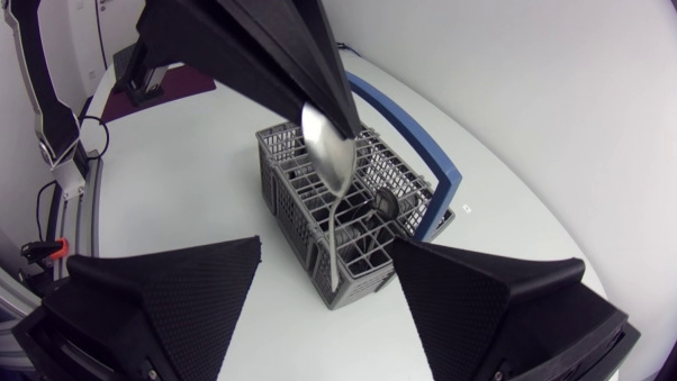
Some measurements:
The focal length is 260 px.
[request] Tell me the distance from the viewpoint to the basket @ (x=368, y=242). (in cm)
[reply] Around 23.7 centimetres.
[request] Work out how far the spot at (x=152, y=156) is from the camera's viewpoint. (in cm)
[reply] Around 39.5 centimetres.
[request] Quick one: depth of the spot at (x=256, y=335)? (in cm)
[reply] Around 25.4 centimetres.
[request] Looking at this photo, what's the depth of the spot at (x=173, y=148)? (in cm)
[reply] Around 41.8 centimetres.
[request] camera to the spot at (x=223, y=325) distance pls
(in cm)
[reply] Around 7.8 centimetres.
